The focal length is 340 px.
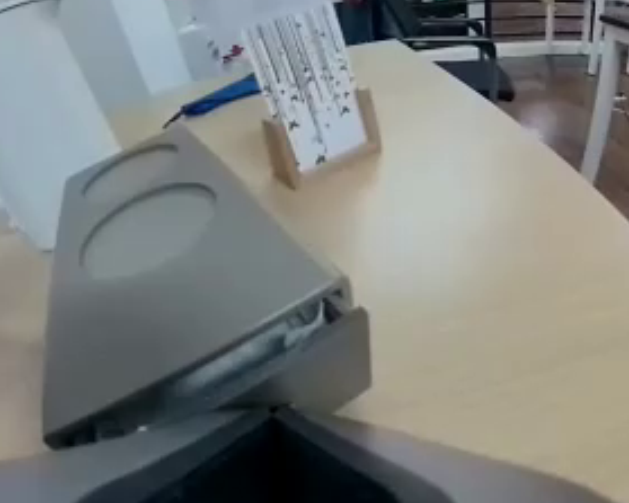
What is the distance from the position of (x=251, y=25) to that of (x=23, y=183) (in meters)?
0.238

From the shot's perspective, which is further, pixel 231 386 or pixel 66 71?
pixel 66 71

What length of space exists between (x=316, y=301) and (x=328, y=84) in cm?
22.1

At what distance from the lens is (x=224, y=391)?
11.3 cm

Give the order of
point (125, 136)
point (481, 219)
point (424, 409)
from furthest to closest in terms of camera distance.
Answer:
point (125, 136) → point (481, 219) → point (424, 409)

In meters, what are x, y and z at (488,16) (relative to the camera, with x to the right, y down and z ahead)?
(1.726, -2.236, 2.737)

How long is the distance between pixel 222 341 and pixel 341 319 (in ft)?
0.151

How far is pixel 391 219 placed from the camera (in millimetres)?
235

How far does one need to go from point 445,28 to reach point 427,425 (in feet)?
5.876

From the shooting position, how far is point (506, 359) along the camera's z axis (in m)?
0.148

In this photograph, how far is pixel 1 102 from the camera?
0.192 metres

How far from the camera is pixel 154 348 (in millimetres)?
102

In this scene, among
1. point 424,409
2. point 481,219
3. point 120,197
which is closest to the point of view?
point 424,409

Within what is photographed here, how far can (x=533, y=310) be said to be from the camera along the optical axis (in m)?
0.164

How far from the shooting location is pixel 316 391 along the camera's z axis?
0.421 feet

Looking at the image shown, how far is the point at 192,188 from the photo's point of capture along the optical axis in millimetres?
182

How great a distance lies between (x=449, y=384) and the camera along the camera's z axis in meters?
0.145

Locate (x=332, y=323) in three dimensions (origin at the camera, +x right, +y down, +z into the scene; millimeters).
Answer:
(7, 27, 127)

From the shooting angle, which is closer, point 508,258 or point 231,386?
point 231,386

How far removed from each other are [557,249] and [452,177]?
102 mm

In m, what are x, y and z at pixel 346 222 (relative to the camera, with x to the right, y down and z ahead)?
(0.023, -0.021, 0.241)

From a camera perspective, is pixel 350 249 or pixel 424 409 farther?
pixel 350 249

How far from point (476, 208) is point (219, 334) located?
199 millimetres
